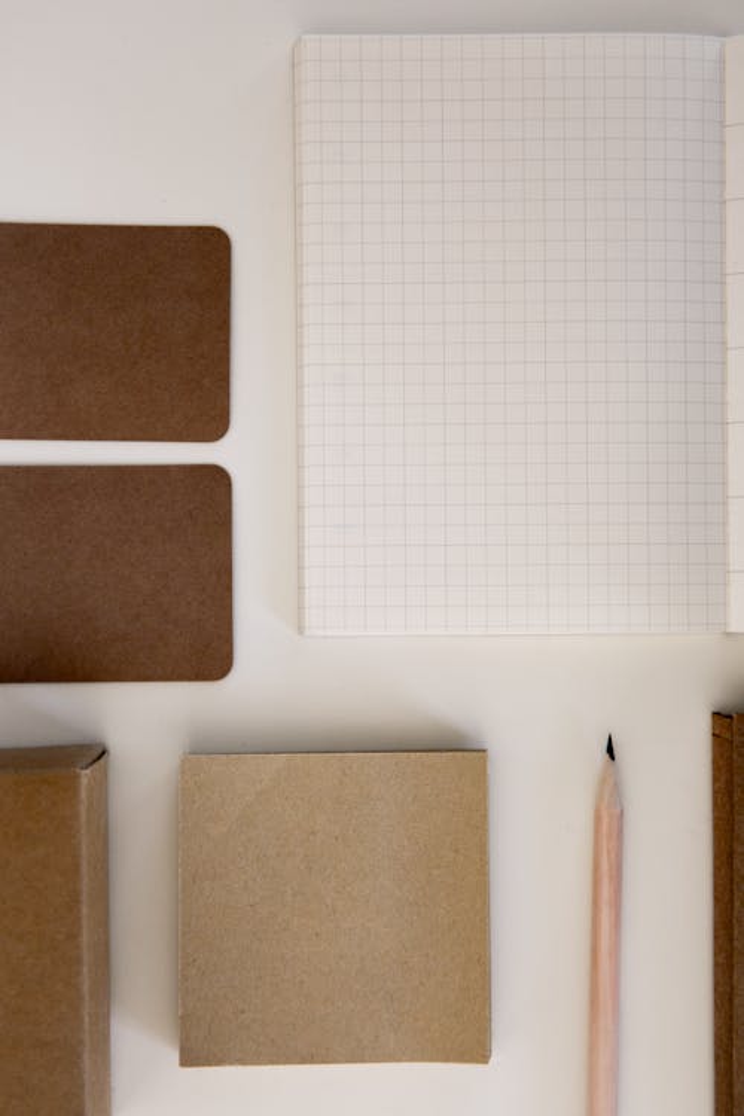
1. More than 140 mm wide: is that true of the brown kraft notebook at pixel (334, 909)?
No
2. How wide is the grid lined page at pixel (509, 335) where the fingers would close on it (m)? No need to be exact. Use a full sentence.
The span of the grid lined page at pixel (509, 335) from edge to edge is 0.10 m.
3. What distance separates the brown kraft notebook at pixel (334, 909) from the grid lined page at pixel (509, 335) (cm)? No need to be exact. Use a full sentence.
The straight-line distance between the brown kraft notebook at pixel (334, 909) and the grid lined page at pixel (509, 335) is 15 cm.
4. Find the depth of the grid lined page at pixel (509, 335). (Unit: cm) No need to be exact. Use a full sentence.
Measured from the camera, the grid lined page at pixel (509, 335) is 39 cm away.
